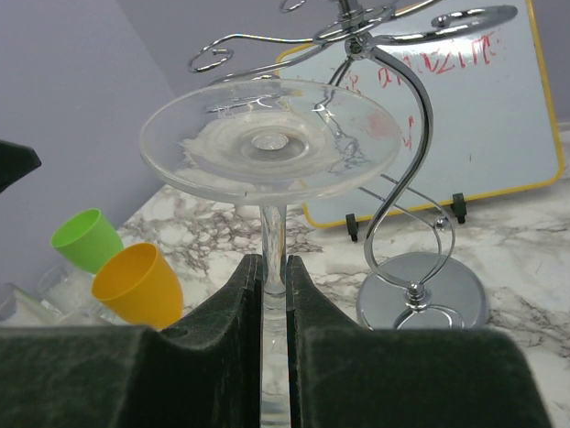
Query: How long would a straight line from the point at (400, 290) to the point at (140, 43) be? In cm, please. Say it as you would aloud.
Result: eighty-nine centimetres
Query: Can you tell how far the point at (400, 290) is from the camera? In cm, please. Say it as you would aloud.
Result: forty-two centimetres
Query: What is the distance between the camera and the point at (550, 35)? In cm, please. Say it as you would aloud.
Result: fifty-one centimetres
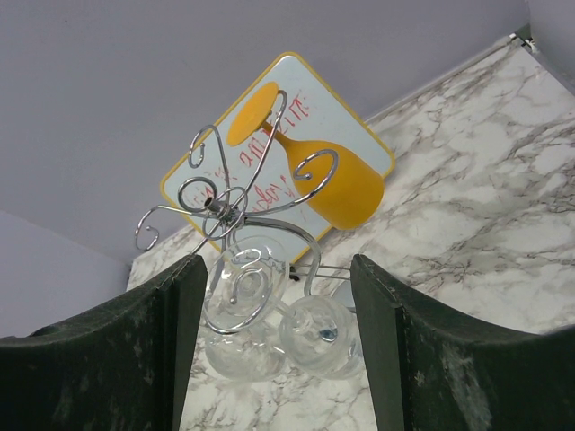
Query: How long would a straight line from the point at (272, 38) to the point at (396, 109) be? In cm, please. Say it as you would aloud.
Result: twenty-nine centimetres
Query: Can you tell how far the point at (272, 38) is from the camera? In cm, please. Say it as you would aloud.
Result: sixty-three centimetres
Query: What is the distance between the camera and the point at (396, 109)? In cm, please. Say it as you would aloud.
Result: seventy-three centimetres
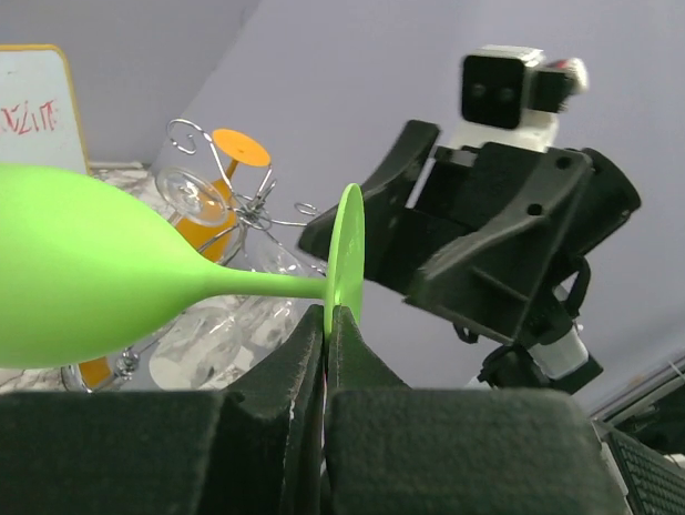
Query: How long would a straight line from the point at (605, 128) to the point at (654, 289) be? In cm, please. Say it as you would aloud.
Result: twenty-nine centimetres
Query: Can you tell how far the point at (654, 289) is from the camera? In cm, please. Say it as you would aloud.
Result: seventy-two centimetres
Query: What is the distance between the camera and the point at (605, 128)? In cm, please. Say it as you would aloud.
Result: seventy centimetres
